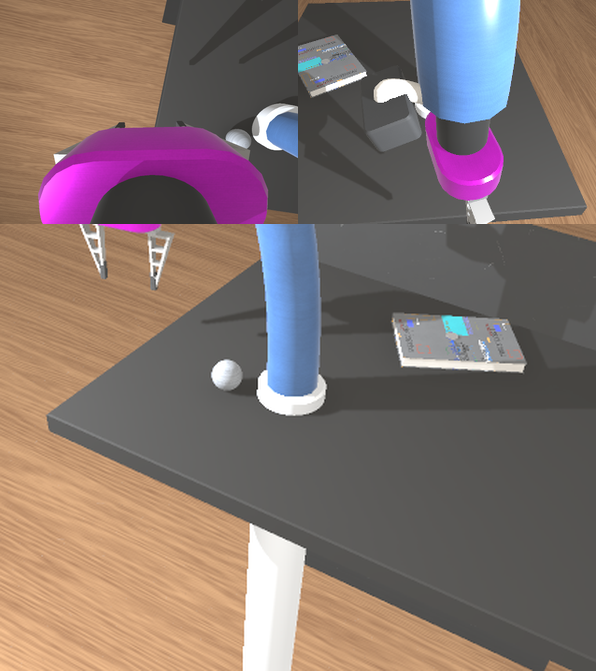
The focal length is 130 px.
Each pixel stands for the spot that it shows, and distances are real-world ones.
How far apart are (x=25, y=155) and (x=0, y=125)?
35.6cm

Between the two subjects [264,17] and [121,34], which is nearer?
[264,17]

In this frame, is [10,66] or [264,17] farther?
[10,66]

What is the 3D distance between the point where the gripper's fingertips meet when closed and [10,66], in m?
1.543

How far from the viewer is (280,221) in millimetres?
1512

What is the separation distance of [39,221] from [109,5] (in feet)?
7.814

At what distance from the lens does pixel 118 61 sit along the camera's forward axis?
107.2cm

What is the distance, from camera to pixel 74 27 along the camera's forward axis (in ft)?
3.313

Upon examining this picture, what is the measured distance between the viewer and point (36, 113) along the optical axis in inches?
46.81

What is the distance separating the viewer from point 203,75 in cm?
23.4

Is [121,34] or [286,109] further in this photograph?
[121,34]

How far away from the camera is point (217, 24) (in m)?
0.213

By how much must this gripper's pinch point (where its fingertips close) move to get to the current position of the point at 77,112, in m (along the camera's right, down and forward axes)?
(-0.656, -0.009, 1.019)

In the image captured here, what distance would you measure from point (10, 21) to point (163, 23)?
1.191 metres

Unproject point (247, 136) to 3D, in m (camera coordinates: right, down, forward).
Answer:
(0.174, 0.042, 0.227)

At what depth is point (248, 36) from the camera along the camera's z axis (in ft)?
0.714

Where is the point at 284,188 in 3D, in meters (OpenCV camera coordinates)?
(0.313, 0.176, 0.296)

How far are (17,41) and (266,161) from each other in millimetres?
1660

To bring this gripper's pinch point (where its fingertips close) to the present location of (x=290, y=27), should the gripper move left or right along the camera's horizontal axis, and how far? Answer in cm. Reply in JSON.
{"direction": "right", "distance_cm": 23.4}

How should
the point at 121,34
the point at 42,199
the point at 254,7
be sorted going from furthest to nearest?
1. the point at 121,34
2. the point at 254,7
3. the point at 42,199

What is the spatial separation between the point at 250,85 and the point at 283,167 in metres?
0.206

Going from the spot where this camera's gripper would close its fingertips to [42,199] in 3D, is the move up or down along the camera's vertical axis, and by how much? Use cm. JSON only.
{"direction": "down", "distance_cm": 1.8}

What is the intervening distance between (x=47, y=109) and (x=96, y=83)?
52.9 cm

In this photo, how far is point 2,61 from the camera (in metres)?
1.075

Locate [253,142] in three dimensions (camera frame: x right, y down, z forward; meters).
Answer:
(0.216, 0.063, 0.267)

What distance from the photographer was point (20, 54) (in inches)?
41.71

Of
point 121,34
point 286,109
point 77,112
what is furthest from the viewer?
point 77,112
